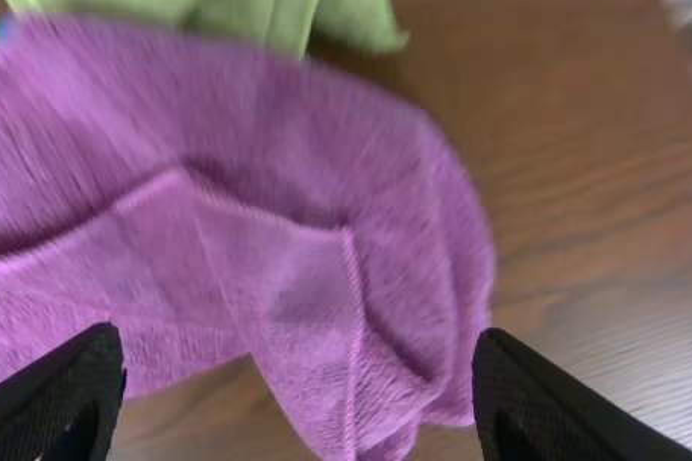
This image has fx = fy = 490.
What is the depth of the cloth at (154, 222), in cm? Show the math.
True span ~ 17.1 cm
Endpoints: (154, 29), (154, 390)
Span in pixels = 390 - 29 = 361 px
Distance = focal length * true span / span in pixels = 490 * 17.1 / 361 = 23.2 cm
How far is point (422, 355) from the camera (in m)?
0.23
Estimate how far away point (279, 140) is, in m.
0.23
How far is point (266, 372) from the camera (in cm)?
22.5
